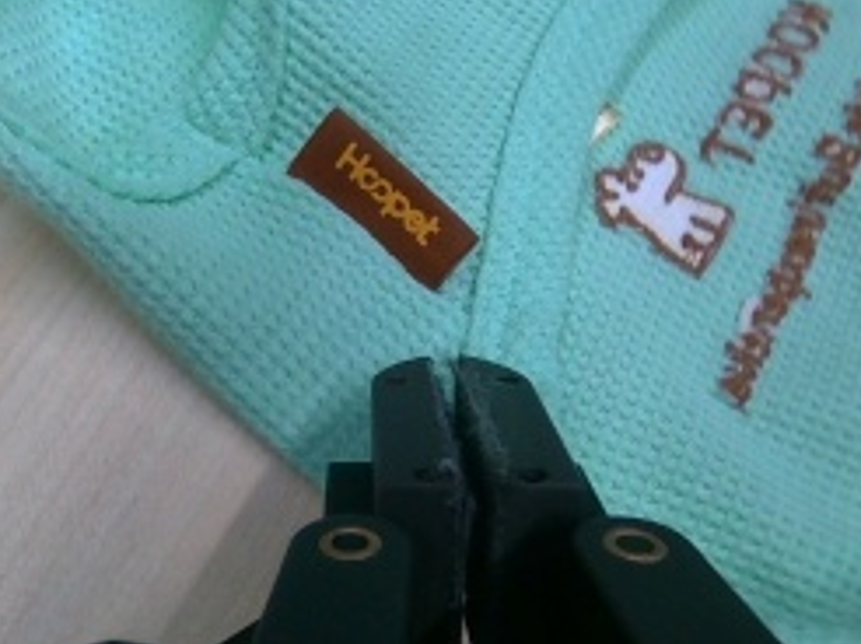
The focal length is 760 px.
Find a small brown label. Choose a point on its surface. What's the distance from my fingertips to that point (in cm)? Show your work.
Where the fingertips would meet: at (447, 418), depth ~ 11.2 cm
Small brown label: at (344, 162), depth ~ 10.8 cm
Ahead = object depth - fingertip depth = 10.8 - 11.2 = -0.4 cm
Right of the fingertips ~ -1.5 cm
Down from the fingertips ~ -3.7 cm
Straight-line distance = sqrt(ahead**2 + right**2 + down**2) = sqrt((-0.4)**2 + (-1.5)**2 + (-3.7)**2) = 4.0 cm
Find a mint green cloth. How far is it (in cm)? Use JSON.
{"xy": [768, 155], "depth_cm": 12.4}
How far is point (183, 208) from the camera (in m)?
0.10
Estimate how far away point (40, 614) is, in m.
0.10
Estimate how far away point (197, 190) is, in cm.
10.4
